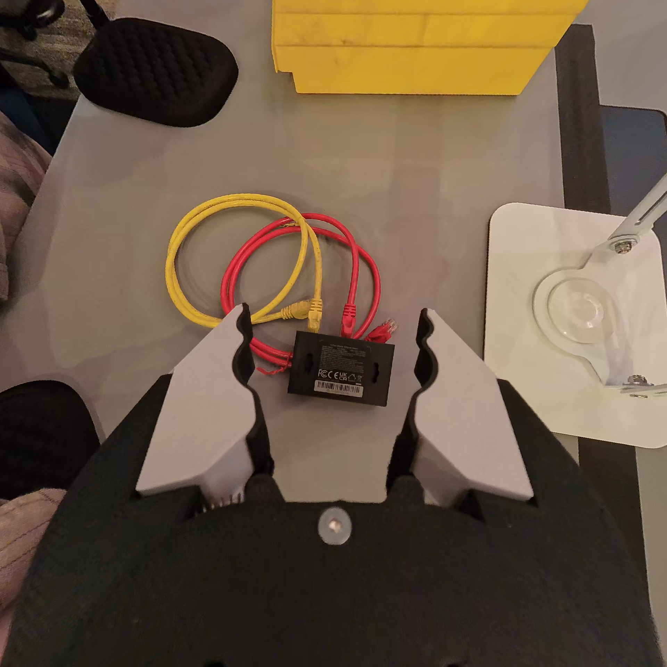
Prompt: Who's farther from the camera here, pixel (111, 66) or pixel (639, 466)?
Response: I'd go with pixel (111, 66).

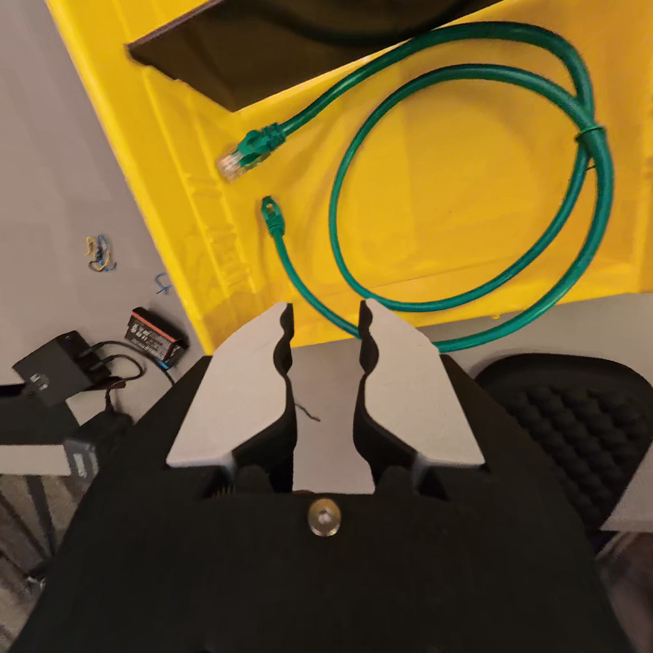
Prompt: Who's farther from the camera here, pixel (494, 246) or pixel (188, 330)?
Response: I'd go with pixel (188, 330).

